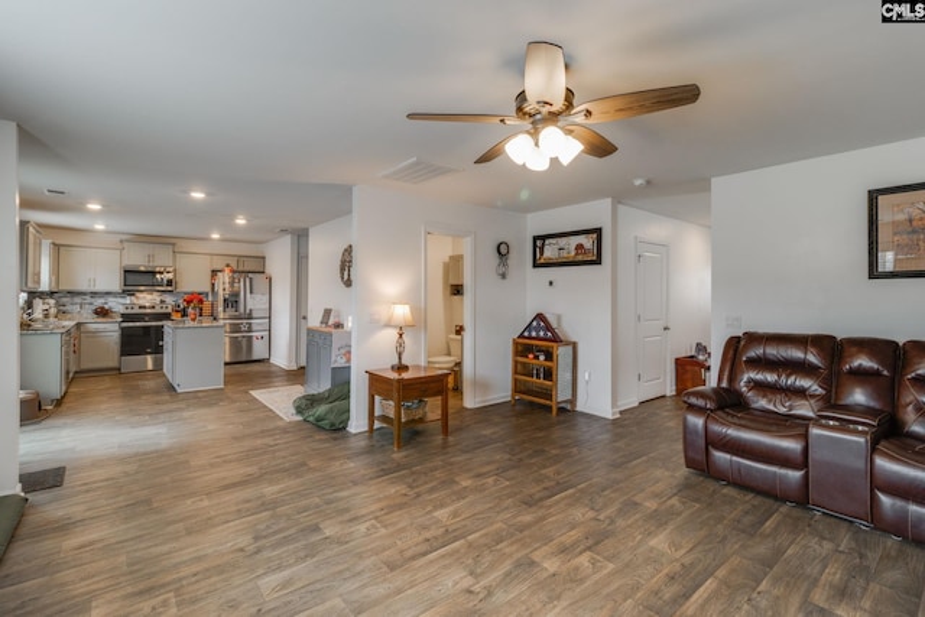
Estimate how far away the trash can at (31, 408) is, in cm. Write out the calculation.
Opposite edges: (30, 389), (30, 422)
True size: about 34.8 cm
Size in the image = 422 - 389 = 33 px
Focal length: about 430 px
Depth = focal length * true size / size in the image = 430 * 34.8 / 33 = 453.5 cm
